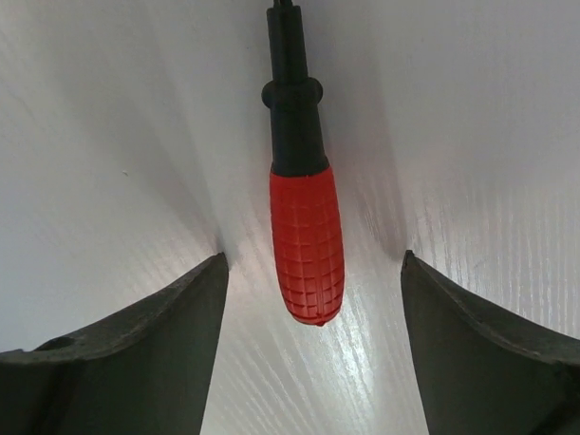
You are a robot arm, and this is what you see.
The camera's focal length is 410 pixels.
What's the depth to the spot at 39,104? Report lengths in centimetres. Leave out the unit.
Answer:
12.3
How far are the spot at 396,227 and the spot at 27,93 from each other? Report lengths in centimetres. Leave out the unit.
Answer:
12.2
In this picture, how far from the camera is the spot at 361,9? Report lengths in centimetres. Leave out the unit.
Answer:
10.6
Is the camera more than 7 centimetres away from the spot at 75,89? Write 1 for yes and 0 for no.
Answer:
1
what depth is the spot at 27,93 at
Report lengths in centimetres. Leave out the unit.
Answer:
12.2
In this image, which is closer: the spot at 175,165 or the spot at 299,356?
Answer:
spot at 175,165
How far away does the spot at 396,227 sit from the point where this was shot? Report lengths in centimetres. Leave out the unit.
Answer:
14.3
